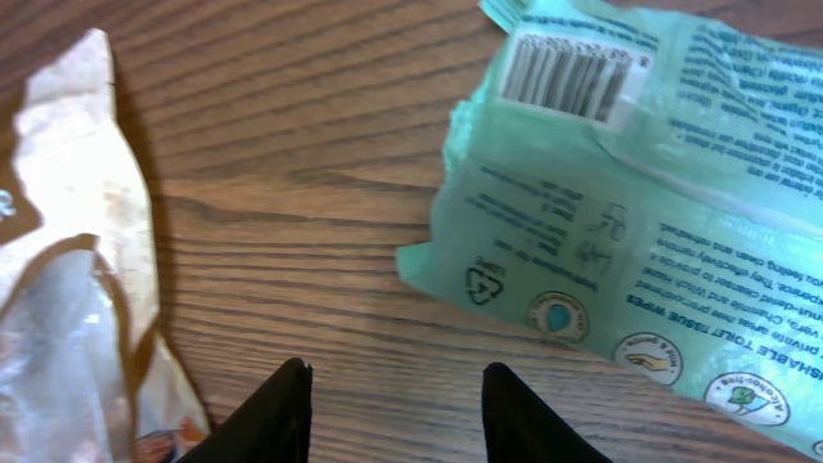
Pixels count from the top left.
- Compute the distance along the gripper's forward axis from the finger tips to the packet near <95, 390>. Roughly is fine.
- Still 3 centimeters.
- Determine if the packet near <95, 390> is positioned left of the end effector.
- yes
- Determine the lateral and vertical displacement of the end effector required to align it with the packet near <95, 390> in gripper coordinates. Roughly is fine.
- It's 11 centimeters left and 4 centimeters down.
